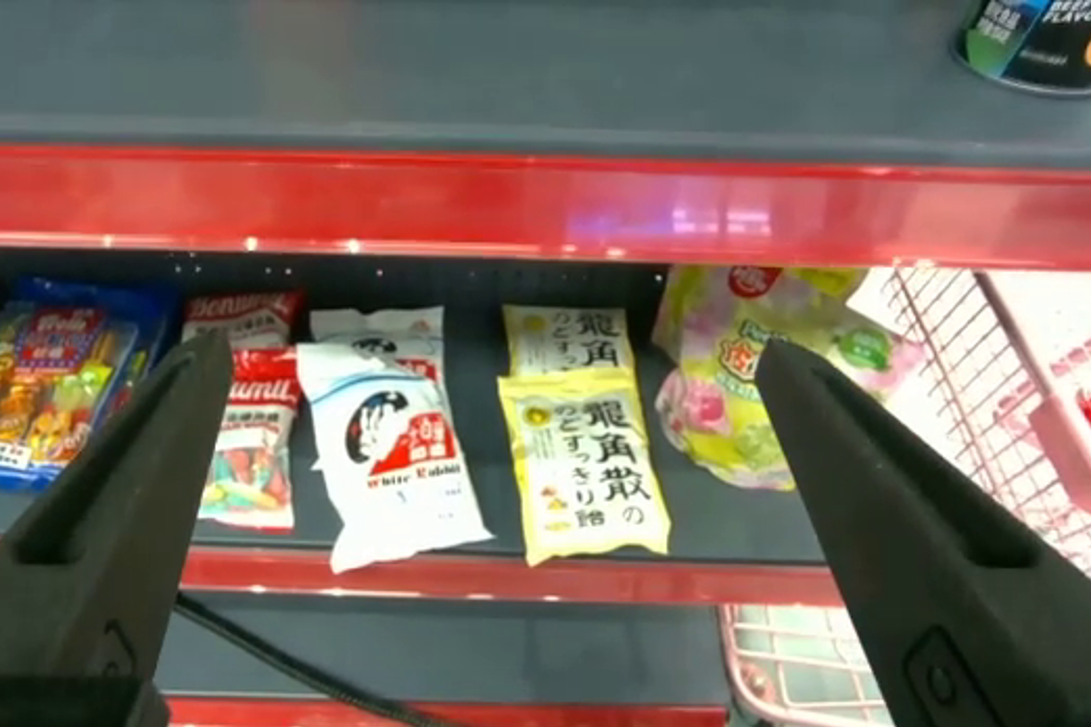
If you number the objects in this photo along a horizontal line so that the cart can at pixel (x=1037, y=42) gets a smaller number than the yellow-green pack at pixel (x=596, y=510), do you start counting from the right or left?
Right

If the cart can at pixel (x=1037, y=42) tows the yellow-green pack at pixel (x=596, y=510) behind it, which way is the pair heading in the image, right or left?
Right

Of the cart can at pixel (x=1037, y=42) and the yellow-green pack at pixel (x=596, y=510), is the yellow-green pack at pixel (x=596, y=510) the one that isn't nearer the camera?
Yes

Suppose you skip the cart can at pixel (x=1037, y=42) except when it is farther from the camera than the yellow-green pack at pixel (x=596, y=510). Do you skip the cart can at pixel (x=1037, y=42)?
Yes

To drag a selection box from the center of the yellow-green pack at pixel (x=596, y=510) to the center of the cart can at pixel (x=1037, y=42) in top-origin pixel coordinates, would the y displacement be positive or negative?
Negative

